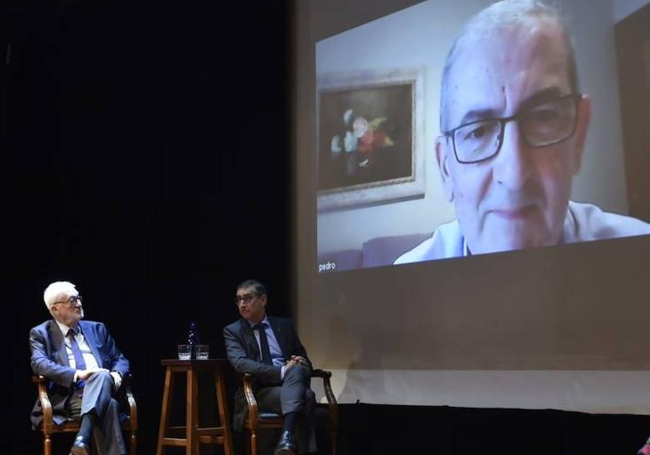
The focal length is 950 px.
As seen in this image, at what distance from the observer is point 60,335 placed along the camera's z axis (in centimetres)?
464

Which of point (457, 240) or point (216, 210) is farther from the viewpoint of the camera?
point (216, 210)

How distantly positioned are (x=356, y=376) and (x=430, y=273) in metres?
0.73

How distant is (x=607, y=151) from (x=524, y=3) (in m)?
0.83

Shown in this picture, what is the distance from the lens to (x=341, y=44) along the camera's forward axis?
5.20m

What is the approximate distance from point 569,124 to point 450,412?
1447 mm

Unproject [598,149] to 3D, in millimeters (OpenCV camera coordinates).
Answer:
(1117, -318, 4016)

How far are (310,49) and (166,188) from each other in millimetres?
1422

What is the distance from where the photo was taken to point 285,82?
18.1 feet

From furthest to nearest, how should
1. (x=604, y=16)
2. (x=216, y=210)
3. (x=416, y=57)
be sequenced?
1. (x=216, y=210)
2. (x=416, y=57)
3. (x=604, y=16)

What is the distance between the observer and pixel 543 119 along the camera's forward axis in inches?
165

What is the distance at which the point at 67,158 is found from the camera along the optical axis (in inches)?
273

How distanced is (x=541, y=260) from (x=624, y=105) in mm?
729

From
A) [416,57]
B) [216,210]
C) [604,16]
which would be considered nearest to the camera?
[604,16]

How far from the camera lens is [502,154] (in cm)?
432

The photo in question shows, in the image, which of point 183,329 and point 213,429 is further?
point 183,329

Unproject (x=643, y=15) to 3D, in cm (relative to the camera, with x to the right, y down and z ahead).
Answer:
(125, -83, 391)

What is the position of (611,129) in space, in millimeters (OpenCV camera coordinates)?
(1159, -395, 3994)

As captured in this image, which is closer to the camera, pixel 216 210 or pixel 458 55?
pixel 458 55

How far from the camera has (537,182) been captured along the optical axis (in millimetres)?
4210

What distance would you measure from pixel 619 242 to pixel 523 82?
83 cm

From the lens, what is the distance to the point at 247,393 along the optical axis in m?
4.54

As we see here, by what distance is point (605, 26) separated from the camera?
405 centimetres
